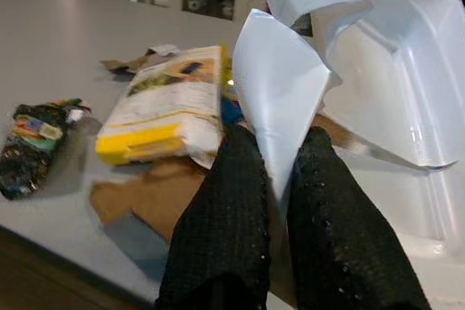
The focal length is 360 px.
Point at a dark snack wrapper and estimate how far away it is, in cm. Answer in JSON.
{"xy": [43, 125], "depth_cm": 31.6}
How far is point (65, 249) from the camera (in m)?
0.23
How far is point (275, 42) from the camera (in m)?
0.09
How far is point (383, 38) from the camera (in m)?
0.20
